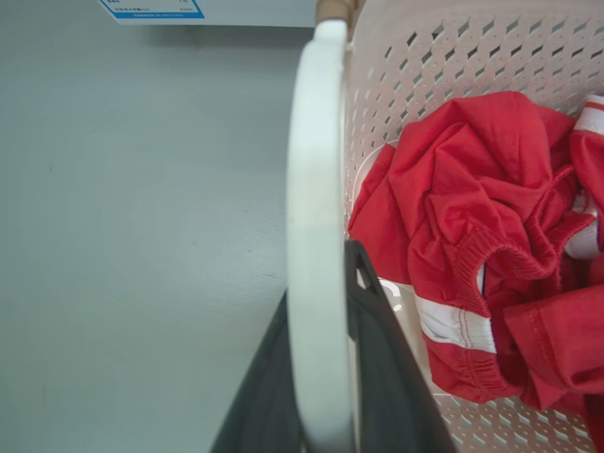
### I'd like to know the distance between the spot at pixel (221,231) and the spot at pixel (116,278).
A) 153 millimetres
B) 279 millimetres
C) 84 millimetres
C

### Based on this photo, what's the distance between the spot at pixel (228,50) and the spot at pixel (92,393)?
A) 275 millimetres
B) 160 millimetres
A

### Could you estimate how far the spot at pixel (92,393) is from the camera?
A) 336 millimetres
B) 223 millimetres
B

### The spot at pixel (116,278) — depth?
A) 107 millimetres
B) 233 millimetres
B

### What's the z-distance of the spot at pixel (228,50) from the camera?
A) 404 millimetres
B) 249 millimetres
B

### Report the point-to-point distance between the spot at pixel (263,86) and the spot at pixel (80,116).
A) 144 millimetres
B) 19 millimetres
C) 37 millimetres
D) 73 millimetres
A

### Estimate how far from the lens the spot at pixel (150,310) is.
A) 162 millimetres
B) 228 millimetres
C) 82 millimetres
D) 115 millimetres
B

